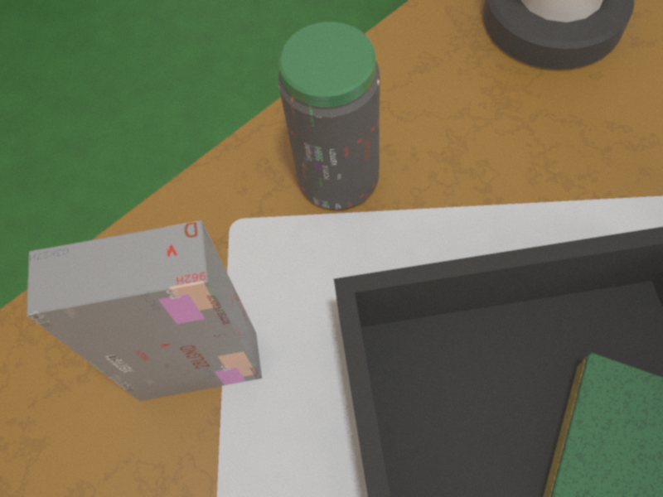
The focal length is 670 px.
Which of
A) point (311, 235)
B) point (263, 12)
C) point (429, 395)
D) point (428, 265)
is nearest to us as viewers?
point (428, 265)

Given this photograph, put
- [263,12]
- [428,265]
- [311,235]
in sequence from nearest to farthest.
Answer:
[428,265] < [311,235] < [263,12]

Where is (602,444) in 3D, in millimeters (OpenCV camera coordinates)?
(180, 130, 445)

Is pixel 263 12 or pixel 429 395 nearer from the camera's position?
pixel 429 395

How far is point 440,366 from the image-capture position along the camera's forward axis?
0.507 meters

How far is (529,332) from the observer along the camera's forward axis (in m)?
0.515

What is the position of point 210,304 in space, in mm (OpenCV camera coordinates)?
(-67, 31, 374)

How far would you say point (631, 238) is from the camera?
0.466 meters

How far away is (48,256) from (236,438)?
0.209 metres

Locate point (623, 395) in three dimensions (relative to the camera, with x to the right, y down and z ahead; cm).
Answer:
(20.0, 10.1, 45.9)

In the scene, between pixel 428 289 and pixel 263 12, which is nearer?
pixel 428 289

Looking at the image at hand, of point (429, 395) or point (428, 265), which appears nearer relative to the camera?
point (428, 265)

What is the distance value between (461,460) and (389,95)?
0.333 m

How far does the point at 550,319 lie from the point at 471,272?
0.328 ft

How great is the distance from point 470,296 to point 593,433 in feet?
0.409

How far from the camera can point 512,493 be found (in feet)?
1.524

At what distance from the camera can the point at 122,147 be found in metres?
1.425

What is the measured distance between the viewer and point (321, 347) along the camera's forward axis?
1.715 ft

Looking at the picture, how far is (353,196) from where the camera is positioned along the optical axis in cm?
55.7

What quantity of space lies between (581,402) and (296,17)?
4.261 ft

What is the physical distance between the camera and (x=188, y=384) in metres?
0.497

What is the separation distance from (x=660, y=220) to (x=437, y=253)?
7.34 inches

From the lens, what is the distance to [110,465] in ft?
1.617
